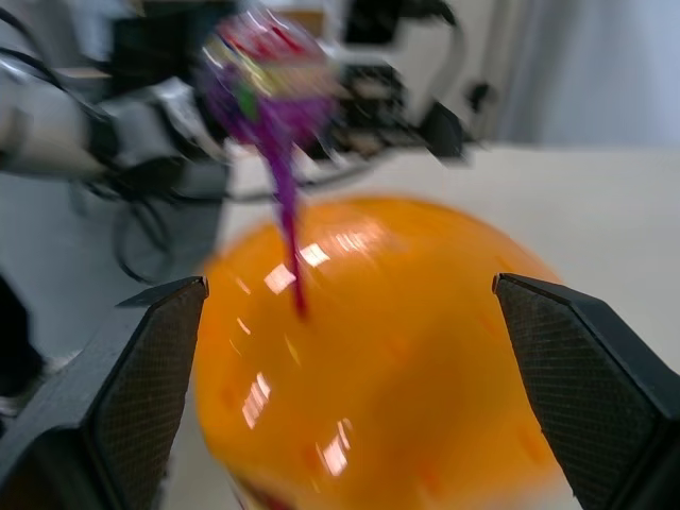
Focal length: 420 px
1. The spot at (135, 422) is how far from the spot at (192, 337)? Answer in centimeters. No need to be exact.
3 cm
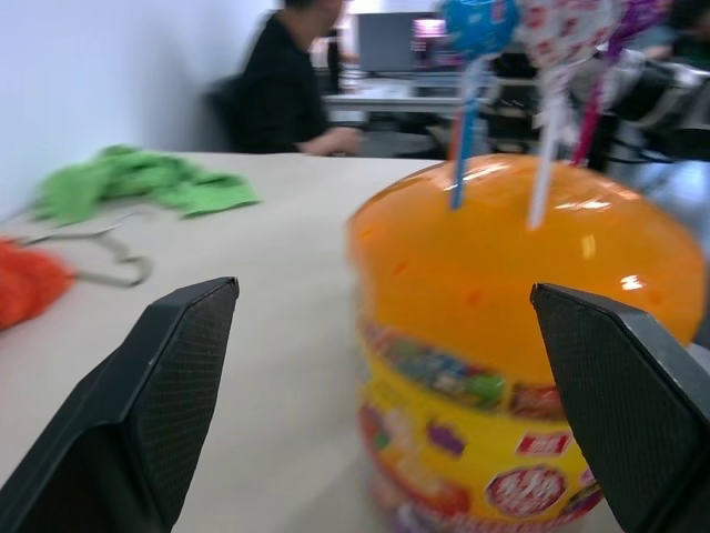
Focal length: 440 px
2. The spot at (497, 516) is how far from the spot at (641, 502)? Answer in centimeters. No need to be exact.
13 cm
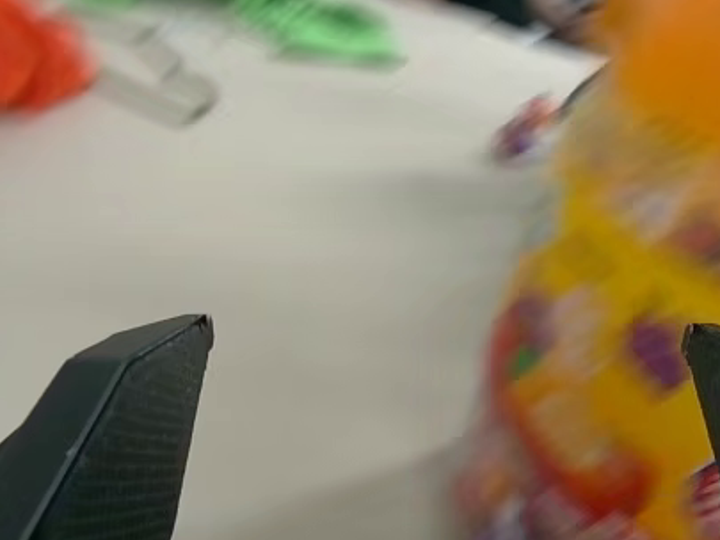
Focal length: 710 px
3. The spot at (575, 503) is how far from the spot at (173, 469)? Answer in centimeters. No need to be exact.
12 cm
